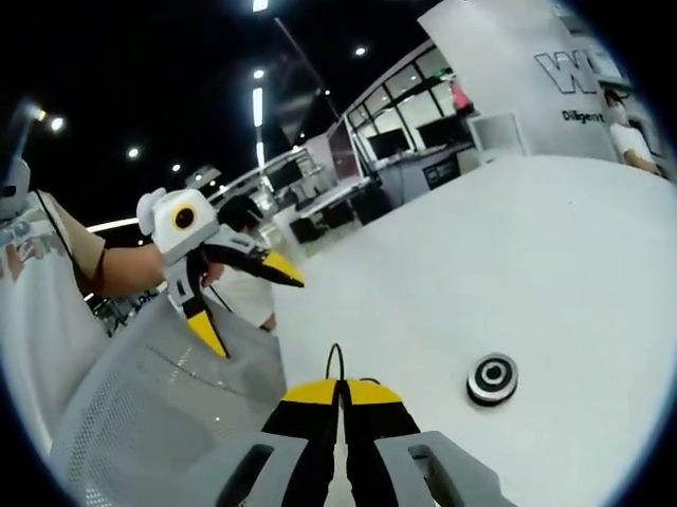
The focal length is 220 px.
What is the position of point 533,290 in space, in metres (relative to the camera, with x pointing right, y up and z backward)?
(0.217, -0.025, -0.182)

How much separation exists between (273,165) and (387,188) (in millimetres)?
3159

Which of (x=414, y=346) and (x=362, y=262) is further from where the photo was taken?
(x=362, y=262)

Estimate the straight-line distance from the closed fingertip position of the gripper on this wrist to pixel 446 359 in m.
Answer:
0.112

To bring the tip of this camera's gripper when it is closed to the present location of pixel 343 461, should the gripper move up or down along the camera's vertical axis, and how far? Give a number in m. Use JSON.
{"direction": "down", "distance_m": 0.096}

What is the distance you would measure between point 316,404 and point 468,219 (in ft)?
1.476

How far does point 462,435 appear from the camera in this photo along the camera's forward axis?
11.2 centimetres

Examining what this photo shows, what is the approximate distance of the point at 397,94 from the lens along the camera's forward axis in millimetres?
2986

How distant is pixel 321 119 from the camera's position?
4.069 m

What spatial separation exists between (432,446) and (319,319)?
29.9cm

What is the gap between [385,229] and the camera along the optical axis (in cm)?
55.1

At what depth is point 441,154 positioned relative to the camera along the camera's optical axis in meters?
1.807

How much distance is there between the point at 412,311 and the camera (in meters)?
0.263

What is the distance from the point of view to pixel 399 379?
187 mm

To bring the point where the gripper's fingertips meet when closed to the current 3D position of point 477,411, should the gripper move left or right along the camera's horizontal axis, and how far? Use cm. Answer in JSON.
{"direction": "right", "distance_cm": 10.1}

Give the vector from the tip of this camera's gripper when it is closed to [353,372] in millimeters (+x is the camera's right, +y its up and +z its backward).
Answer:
(9, -48, -94)

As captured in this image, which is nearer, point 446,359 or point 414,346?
point 446,359

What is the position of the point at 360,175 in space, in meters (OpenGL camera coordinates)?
(0.061, 0.301, -0.678)

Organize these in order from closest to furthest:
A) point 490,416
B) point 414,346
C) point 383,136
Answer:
point 490,416
point 414,346
point 383,136

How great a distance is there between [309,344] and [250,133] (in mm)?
4365

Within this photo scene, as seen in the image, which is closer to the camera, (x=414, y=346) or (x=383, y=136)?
(x=414, y=346)

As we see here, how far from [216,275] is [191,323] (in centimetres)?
11.5

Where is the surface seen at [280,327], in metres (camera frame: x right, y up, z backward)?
(-0.104, -0.102, -0.365)

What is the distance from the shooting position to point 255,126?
3.162 metres

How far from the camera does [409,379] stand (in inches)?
7.17

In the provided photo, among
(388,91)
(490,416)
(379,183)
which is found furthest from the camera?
(388,91)

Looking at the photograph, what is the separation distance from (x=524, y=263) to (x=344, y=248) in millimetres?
413
